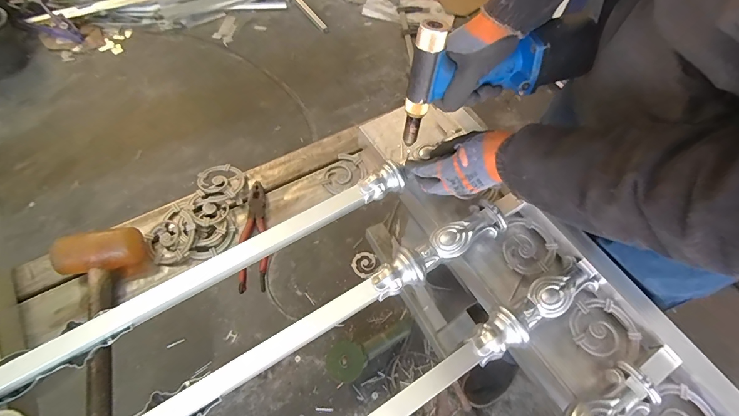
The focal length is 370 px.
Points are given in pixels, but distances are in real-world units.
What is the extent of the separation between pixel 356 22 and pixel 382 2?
0.20 m

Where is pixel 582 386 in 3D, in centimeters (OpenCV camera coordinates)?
(28.3, 23.7, 49.3)

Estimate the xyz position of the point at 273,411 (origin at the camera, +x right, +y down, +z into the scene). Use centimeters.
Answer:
(-25.9, 55.4, 100.5)

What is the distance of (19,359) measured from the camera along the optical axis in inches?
16.93

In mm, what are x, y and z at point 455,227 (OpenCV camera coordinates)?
(123, 27, 527)

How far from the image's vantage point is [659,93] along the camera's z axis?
1.236 feet

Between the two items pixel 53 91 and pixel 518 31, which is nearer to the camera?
pixel 518 31

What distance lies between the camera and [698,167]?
278mm

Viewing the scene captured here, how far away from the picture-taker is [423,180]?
1.764ft

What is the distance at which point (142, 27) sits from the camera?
1708mm

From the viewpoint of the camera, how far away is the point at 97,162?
135.1 centimetres

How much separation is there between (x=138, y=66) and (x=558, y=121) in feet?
5.58

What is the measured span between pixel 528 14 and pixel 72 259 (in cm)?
68.5

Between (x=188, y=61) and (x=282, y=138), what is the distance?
24.85 inches

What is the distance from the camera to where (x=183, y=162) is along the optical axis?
4.509 feet

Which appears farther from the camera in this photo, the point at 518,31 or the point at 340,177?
the point at 340,177

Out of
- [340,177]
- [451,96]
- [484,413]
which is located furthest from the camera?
[484,413]

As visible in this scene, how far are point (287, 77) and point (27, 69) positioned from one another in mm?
1091

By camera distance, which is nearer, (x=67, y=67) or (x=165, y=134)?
(x=165, y=134)

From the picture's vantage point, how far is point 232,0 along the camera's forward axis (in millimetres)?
1775

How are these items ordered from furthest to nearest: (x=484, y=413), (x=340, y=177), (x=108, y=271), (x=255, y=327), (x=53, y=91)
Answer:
(x=53, y=91) → (x=255, y=327) → (x=484, y=413) → (x=340, y=177) → (x=108, y=271)

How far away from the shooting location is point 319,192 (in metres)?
0.66

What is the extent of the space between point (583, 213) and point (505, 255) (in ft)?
0.59
